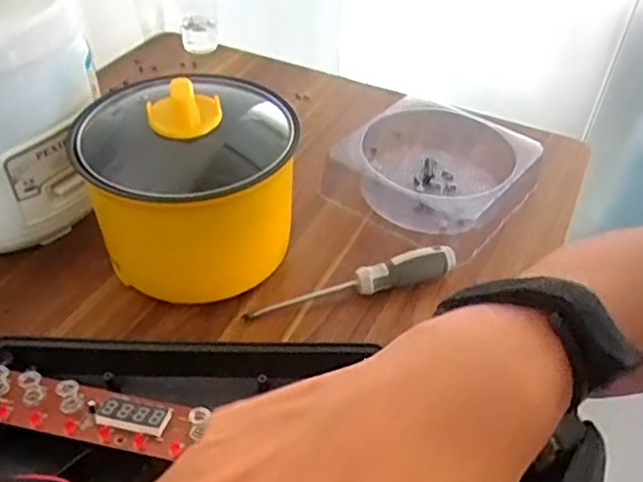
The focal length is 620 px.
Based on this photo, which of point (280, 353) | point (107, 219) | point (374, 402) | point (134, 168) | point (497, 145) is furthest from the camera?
point (497, 145)

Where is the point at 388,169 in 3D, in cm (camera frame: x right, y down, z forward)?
(7.2, -7.7, 66.2)

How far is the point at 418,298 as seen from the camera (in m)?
0.513

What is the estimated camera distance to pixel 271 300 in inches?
20.33

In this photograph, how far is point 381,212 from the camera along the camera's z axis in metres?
0.605

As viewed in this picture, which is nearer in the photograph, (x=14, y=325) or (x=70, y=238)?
(x=14, y=325)

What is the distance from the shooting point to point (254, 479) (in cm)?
16.0

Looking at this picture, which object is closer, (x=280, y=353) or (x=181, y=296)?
(x=280, y=353)

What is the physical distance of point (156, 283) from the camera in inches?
19.75

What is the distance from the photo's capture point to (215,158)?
55.0 centimetres

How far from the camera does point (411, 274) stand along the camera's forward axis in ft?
1.713

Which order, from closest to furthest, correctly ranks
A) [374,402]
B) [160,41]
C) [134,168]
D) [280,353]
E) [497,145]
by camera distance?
[374,402] → [280,353] → [134,168] → [497,145] → [160,41]

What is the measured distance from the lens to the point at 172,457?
1.150 ft

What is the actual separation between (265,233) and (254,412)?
1.113ft

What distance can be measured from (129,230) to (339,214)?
0.207m

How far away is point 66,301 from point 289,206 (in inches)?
7.95

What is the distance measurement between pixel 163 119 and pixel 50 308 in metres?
0.188

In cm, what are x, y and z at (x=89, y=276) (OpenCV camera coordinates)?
(-20.1, 3.1, 53.4)

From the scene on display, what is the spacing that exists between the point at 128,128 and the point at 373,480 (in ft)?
1.469

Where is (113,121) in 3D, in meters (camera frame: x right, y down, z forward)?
(-0.179, -0.103, 0.532)

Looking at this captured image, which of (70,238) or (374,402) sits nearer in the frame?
(374,402)

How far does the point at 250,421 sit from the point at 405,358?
0.160ft

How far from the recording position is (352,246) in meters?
0.565
